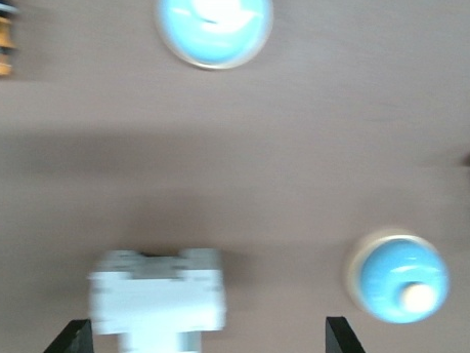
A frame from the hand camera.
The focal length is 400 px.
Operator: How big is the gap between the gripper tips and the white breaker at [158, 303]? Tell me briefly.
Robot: Estimated at 3.6 inches.
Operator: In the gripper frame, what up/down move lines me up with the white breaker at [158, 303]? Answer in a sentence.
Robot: Go 1.0 inches down.
